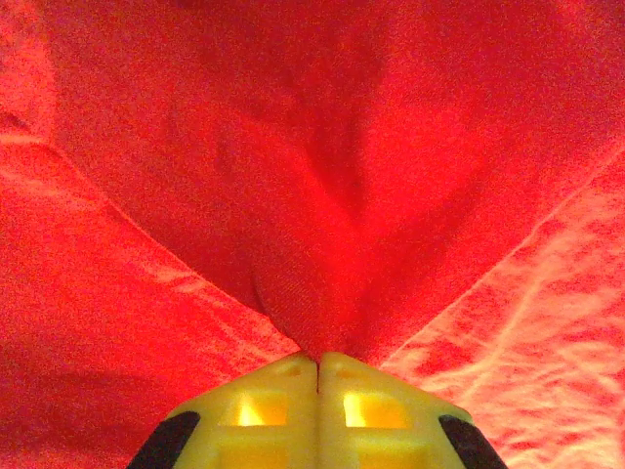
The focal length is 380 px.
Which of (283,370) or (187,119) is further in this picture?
(187,119)

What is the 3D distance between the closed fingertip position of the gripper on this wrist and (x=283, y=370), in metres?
0.02

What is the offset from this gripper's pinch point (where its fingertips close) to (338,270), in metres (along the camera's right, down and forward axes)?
(0.008, -0.021, 0.050)

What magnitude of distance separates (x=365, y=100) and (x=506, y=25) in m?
0.06

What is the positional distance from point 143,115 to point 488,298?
0.16 m

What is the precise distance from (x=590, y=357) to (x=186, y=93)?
228 millimetres

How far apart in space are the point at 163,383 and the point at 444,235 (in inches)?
4.98

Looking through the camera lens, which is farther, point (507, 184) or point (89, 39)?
point (507, 184)

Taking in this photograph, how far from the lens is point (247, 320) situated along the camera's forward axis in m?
0.15

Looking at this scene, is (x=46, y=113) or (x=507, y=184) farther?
(x=507, y=184)

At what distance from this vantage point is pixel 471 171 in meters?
0.15

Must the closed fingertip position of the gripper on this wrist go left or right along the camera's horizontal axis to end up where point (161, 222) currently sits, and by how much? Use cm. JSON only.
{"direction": "left", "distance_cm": 5.3}

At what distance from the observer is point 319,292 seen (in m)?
0.14

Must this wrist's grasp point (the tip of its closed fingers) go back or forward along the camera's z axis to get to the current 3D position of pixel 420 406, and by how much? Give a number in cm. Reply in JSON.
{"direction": "back", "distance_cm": 2.8}

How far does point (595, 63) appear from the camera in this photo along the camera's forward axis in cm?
14.2

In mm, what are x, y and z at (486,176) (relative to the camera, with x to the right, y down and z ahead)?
(68, -23, 148)

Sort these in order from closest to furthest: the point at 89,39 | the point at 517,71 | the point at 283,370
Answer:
the point at 283,370 → the point at 89,39 → the point at 517,71

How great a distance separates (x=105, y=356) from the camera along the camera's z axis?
0.14 m

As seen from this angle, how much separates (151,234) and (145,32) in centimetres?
6.4

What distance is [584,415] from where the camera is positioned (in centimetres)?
20.8

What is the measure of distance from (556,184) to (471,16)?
0.07 m

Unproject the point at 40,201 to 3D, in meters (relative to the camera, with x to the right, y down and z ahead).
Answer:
(-0.090, -0.011, 0.125)

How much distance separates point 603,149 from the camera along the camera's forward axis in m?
0.15

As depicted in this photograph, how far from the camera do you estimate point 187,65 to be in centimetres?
12.1

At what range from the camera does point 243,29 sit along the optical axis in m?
0.12

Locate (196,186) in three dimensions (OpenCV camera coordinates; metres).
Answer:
(-0.040, -0.017, 0.132)

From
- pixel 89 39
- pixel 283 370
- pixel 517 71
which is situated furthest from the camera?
pixel 517 71
